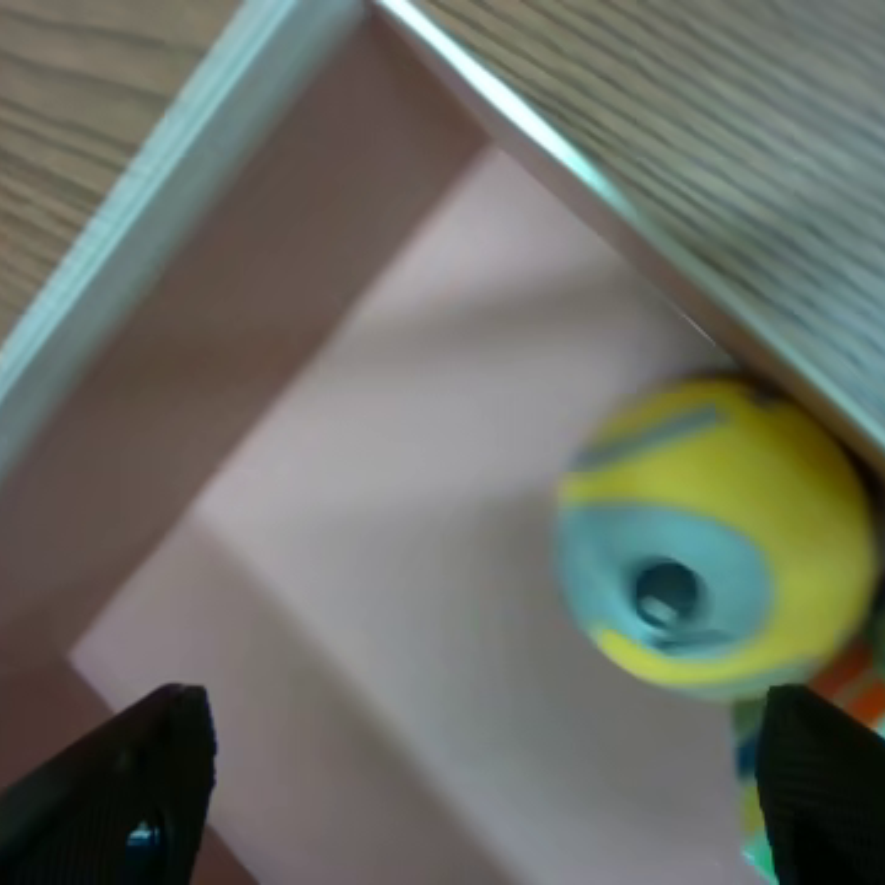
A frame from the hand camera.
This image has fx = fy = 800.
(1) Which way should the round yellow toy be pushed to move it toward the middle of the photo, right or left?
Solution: Left.
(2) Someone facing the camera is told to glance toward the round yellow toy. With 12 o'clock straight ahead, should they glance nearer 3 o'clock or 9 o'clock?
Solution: 9 o'clock.
